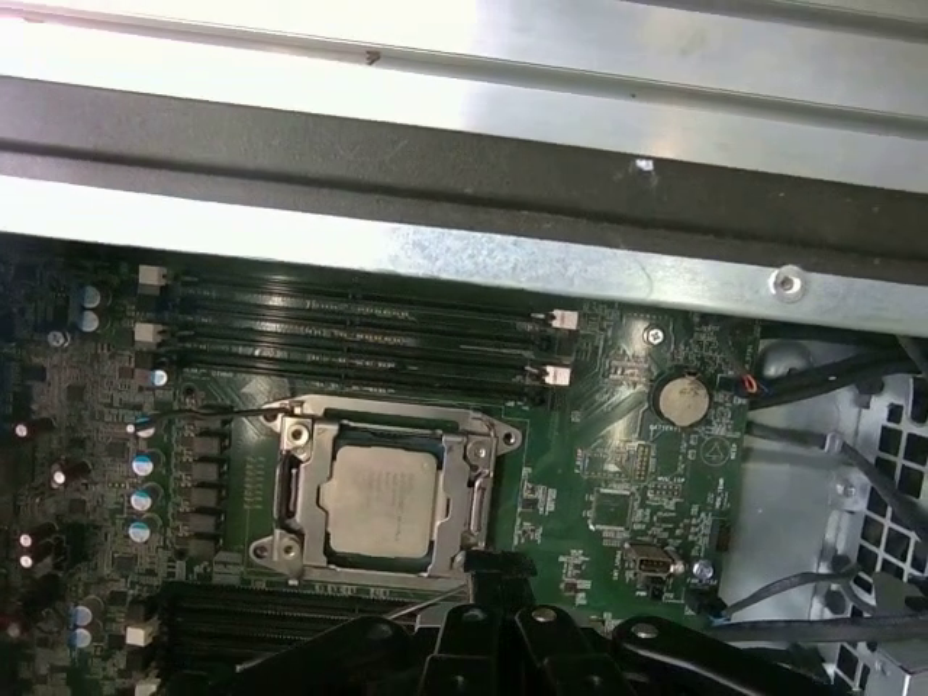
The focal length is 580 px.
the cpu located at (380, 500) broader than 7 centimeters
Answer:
no
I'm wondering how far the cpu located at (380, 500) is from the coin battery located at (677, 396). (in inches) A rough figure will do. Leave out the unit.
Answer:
5
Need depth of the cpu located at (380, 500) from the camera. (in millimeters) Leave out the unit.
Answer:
224
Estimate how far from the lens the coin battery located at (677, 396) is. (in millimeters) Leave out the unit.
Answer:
227
